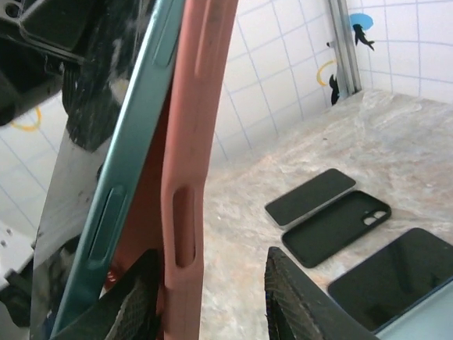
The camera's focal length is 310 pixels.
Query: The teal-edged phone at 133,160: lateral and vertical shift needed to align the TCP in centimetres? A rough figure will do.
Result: left 2 and up 4
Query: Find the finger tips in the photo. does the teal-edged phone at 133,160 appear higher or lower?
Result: higher
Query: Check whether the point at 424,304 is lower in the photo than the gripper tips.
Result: yes
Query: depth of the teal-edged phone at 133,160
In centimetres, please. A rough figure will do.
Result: 6
